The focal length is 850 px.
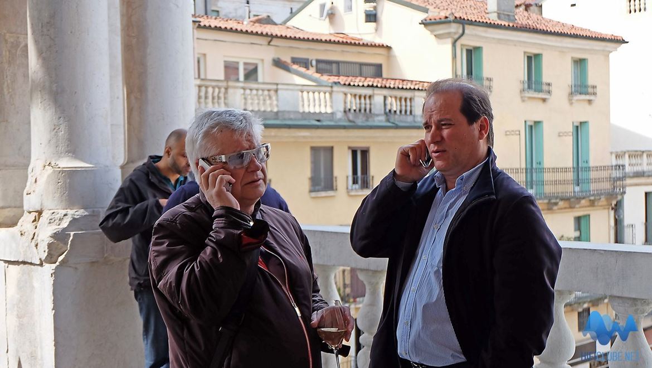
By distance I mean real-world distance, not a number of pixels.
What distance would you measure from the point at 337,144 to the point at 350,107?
1010 mm

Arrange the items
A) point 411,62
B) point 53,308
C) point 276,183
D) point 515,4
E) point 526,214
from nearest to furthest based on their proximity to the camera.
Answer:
point 526,214, point 53,308, point 276,183, point 411,62, point 515,4

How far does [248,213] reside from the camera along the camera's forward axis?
224cm

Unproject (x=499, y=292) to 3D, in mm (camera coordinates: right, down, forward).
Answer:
(429, 268, 2104)

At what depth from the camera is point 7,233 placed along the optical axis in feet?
13.8

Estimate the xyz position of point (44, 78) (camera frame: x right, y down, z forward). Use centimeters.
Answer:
(-131, -49, 396)

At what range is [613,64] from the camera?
107 feet

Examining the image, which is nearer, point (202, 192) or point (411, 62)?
point (202, 192)

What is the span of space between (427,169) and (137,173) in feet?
6.02

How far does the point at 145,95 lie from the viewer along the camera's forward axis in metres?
4.21

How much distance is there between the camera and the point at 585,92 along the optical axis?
28500 mm

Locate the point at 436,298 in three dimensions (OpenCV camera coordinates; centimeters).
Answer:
(29, 30, 222)

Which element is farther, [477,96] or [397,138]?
[397,138]

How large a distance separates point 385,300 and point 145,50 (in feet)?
7.42

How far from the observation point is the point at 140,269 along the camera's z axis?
12.1 feet

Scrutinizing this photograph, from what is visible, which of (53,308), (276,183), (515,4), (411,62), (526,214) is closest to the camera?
(526,214)

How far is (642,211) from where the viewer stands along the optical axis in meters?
30.0

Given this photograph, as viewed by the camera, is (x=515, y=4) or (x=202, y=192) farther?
(x=515, y=4)

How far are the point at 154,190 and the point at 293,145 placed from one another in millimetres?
16973

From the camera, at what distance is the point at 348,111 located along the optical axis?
2102cm

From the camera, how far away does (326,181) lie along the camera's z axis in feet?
70.3

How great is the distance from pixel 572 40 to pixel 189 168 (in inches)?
1005

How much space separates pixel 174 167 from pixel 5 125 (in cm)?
125
